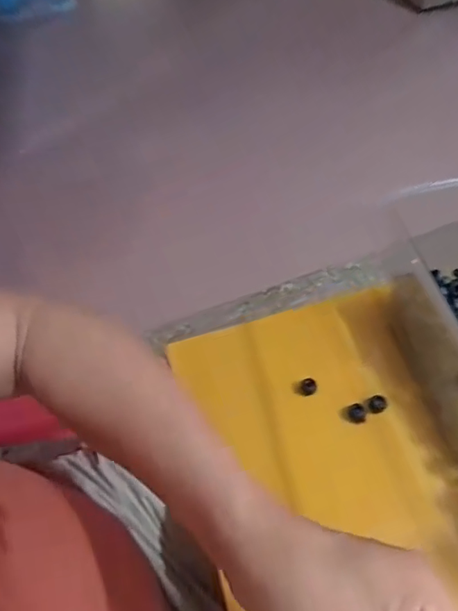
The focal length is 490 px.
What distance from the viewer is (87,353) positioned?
1.100ft

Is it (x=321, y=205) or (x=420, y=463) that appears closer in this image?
(x=420, y=463)

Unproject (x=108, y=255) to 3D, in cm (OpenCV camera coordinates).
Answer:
(-14.5, -6.1, 59.9)

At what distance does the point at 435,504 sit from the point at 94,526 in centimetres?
26.6

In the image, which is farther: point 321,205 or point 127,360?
point 321,205

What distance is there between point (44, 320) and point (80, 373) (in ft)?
0.154

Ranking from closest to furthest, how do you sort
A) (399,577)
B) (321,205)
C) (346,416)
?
(399,577) < (346,416) < (321,205)

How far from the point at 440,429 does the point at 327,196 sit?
2.983ft

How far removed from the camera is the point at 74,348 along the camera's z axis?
13.35 inches

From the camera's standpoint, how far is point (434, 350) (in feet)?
1.420

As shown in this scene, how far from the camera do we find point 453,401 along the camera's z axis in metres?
0.421

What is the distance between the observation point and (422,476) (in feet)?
1.336

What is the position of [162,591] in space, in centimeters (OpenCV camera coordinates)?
(-5.4, 23.1, 40.2)

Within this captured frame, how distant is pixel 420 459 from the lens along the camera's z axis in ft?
1.354

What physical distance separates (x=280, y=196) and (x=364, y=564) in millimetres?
955

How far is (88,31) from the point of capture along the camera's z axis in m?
0.263

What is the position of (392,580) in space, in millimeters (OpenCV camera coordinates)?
(73, 123, 219)

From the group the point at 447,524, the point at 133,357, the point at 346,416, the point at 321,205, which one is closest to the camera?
the point at 133,357

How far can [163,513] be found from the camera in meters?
0.454

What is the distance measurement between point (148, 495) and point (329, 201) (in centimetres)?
97.5

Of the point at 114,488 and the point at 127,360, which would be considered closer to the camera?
the point at 127,360

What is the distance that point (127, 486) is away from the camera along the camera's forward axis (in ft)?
1.511

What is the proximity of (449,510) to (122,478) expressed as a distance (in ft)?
0.940
